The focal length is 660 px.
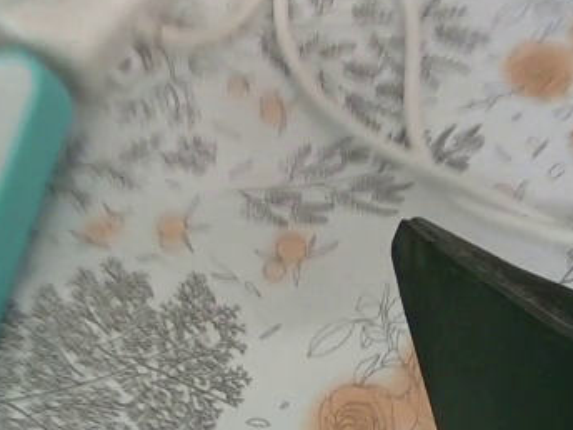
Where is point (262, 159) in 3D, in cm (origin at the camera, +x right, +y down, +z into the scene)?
(-1.0, -2.3, 27.4)

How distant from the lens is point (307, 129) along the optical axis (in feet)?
0.92

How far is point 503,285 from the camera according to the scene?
10.8cm

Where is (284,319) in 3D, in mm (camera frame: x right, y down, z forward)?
(-2, 39, 254)

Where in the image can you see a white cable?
[413,67]

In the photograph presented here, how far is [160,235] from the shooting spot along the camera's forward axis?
0.26 meters

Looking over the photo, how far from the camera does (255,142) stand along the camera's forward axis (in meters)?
0.28

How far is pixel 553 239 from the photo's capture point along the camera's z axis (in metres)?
0.28

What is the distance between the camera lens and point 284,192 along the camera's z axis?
0.887 ft

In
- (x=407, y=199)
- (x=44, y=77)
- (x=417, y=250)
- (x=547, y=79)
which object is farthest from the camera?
(x=547, y=79)

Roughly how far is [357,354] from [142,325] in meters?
0.08

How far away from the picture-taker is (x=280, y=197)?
270 millimetres

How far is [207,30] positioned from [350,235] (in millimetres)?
112

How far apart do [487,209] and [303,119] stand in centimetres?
8.2

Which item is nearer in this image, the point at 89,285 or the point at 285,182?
the point at 89,285

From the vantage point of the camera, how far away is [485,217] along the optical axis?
0.28 metres

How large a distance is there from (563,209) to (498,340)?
0.20m

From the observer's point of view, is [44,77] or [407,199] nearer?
[44,77]
